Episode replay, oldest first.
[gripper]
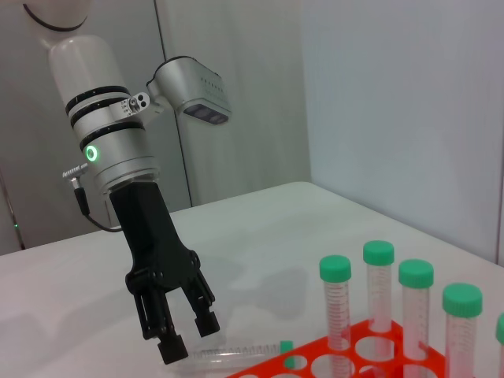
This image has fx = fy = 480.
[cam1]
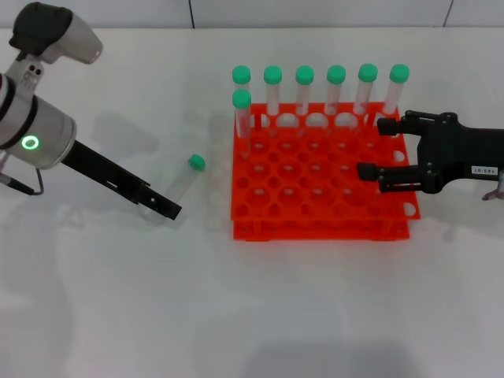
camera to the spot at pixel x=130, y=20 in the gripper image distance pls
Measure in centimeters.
207
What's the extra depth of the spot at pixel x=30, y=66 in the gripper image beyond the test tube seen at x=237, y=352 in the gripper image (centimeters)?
152
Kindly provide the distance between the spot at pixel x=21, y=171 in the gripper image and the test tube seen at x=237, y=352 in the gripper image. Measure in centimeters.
191
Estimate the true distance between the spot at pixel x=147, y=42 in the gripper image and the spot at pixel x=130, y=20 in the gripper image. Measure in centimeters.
11
